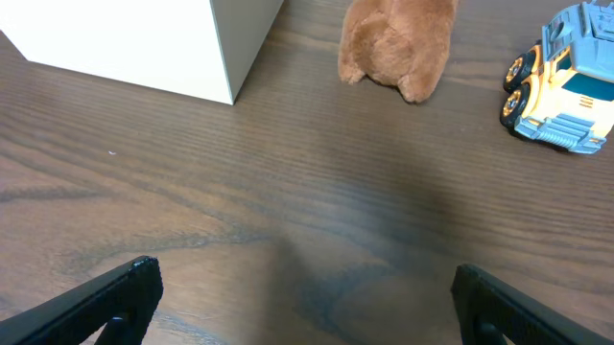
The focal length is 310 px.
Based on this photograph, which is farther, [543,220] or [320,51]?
[320,51]

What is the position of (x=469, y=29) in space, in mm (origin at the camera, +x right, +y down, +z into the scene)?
(173, -149, 323)

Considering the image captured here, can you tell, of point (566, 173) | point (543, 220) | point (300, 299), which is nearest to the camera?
point (300, 299)

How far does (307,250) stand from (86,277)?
0.129m

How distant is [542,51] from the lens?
0.241 meters

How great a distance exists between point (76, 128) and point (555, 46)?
362mm

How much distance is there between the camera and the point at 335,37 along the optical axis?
0.303 m

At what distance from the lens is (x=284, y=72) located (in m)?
0.274

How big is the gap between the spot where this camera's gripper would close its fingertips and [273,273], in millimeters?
96

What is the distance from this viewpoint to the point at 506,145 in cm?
24.5

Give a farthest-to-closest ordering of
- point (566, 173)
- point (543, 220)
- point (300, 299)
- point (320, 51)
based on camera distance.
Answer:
point (320, 51) > point (566, 173) > point (543, 220) > point (300, 299)

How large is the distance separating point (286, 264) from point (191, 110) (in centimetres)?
14.4

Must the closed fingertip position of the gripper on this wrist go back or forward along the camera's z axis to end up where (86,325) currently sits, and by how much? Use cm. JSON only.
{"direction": "back", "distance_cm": 3.0}

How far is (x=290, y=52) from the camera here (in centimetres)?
28.9

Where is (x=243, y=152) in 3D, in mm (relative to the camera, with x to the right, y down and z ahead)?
(-45, -13, 228)

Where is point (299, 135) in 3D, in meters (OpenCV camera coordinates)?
(-0.003, -0.027, 0.239)

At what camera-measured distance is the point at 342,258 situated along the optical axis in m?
0.192

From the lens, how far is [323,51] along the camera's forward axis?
292 mm

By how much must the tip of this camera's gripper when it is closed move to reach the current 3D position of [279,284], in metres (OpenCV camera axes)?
(-0.014, 0.031, 0.087)

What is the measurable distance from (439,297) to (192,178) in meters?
0.175

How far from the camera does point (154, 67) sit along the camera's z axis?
23.6 centimetres

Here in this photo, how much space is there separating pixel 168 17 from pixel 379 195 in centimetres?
17.9

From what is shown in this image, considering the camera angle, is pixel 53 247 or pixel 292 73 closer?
pixel 53 247

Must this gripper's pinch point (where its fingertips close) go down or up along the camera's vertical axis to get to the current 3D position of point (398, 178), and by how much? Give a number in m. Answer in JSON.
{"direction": "up", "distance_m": 0.029}

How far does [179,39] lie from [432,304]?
0.231 m

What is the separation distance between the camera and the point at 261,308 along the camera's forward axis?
175 mm

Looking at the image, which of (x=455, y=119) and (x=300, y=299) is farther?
(x=455, y=119)
